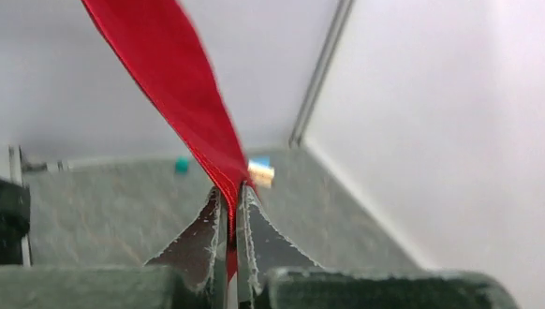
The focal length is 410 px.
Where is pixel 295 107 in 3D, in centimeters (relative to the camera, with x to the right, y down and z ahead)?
(6.2, -13.4, 115.2)

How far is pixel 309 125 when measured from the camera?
1.18 m

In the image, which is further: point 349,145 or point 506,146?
point 349,145

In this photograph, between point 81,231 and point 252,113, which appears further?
point 252,113

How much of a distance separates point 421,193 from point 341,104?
1.020 feet

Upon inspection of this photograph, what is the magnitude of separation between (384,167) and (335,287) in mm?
970

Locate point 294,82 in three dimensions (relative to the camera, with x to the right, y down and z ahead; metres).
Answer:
(0.057, -0.193, 1.094)

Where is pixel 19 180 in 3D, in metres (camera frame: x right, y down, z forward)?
(-0.483, 0.049, 0.731)

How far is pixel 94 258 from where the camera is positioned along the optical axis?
64.4cm

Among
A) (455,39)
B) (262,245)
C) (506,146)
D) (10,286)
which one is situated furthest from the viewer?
(455,39)

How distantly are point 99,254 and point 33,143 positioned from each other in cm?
33.1

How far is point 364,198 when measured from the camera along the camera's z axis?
1.00 metres

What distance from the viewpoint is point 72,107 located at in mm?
815

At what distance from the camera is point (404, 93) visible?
917mm

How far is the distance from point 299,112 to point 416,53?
1.244 ft

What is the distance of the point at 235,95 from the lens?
3.327 feet

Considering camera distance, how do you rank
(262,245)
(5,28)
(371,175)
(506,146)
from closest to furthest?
1. (262,245)
2. (5,28)
3. (506,146)
4. (371,175)

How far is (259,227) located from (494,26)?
0.81 m

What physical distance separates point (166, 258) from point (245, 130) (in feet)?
3.38

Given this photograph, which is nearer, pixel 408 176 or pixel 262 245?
pixel 262 245

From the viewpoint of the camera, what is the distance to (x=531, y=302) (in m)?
0.73

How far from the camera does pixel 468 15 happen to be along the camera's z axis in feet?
2.59

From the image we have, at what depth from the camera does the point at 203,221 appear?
0.11 m
